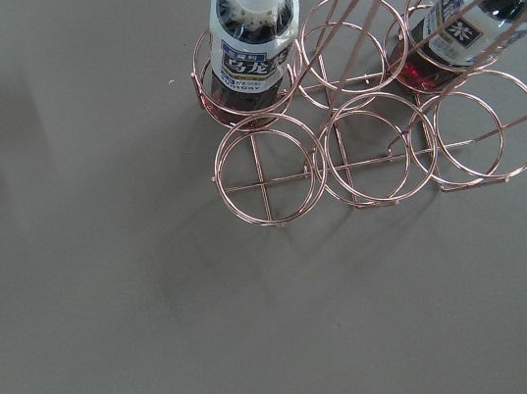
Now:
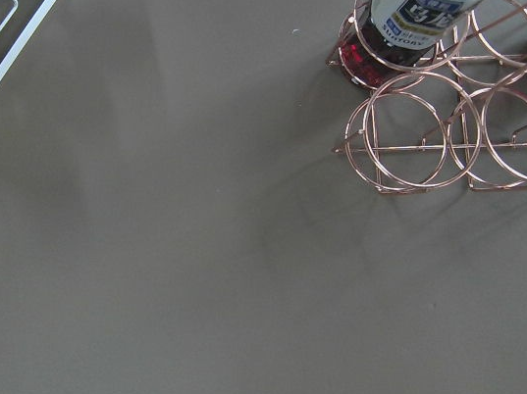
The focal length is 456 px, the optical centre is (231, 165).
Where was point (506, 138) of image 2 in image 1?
[383, 153]
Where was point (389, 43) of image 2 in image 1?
[232, 90]
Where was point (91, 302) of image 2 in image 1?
[5, 377]
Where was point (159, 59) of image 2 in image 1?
[44, 128]
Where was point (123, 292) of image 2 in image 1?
[35, 362]
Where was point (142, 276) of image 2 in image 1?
[52, 344]
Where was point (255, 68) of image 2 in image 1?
[137, 122]
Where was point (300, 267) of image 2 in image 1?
[205, 309]
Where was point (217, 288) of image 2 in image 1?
[127, 343]
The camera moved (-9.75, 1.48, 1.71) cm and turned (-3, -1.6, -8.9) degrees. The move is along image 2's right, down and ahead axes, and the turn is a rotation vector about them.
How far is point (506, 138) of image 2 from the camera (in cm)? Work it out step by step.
Same point in image 1: (383, 153)
Lens distortion: small
Without the rotation = (383, 153) rotated by (3, 1.6, 8.9) degrees = (399, 154)
Shift in x = 399 - 506 = -107 px
Pixels from centre = 399 - 231 = 168 px
Depth = (focal length · move right - pixels from centre · move ahead) / shift = (456 · (-9.75) - 168 · 1.71) / (-107) = (-4446 - 287.28) / (-107) = -4733.28 / (-107) = 44.2 cm
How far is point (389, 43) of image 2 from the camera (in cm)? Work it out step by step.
Same point in image 1: (232, 90)
Lens distortion: small
Without the rotation = (232, 90) rotated by (3, 1.6, 8.9) degrees = (258, 67)
Shift in x = 258 - 389 = -131 px
Pixels from centre = 258 - 231 = 27 px
Depth = (focal length · move right - pixels from centre · move ahead) / shift = (456 · (-9.75) - 27 · 1.71) / (-131) = (-4446 - 46.17) / (-131) = -4492.17 / (-131) = 34.3 cm
